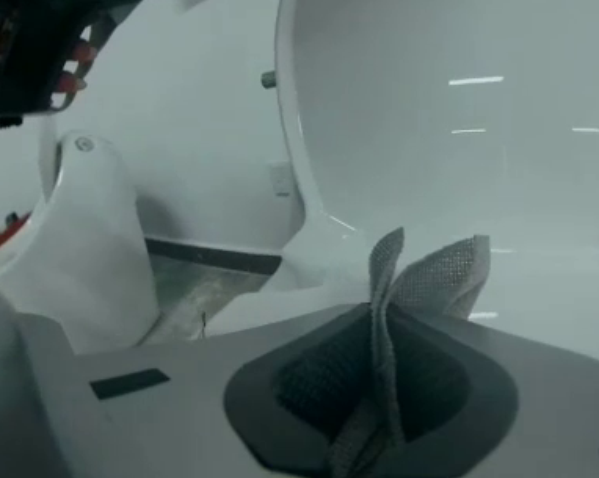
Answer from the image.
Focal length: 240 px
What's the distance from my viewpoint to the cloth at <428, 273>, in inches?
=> 4.1 inches
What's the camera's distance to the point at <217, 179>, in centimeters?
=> 77.8 centimeters
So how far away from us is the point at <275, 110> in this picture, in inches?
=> 22.7 inches
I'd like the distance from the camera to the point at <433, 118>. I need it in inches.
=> 5.4 inches
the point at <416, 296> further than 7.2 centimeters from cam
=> yes
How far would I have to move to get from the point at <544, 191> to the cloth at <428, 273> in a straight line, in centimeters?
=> 11.7 centimeters
